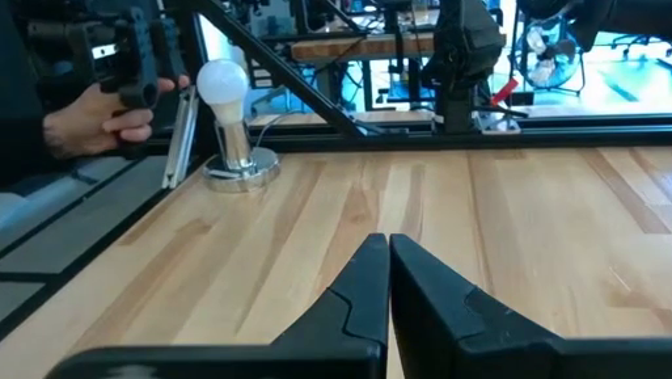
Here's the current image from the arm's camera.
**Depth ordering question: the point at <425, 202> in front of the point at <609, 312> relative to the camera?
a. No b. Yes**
a.

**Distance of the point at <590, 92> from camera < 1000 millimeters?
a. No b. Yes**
a.

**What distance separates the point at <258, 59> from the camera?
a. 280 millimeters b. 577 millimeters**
b.

